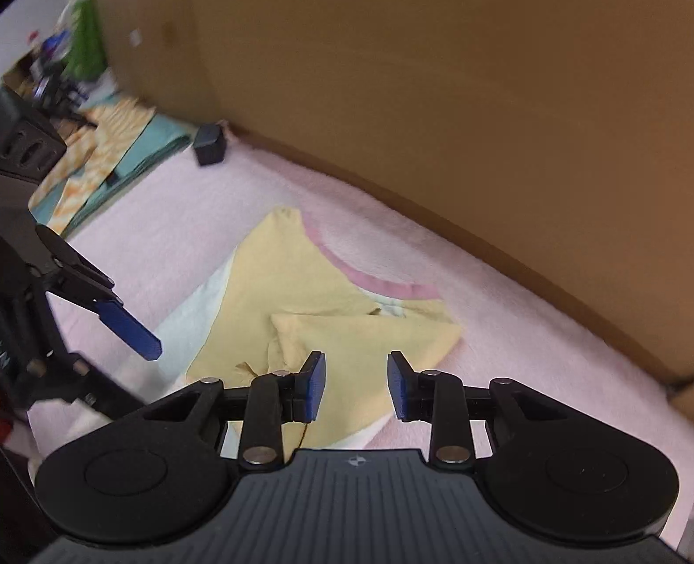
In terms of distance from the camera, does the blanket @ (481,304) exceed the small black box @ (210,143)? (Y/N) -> N
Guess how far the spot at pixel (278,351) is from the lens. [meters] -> 0.271 meters
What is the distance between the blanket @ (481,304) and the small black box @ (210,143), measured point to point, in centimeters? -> 41.5 centimeters
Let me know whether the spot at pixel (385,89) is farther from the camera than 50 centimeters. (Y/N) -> N
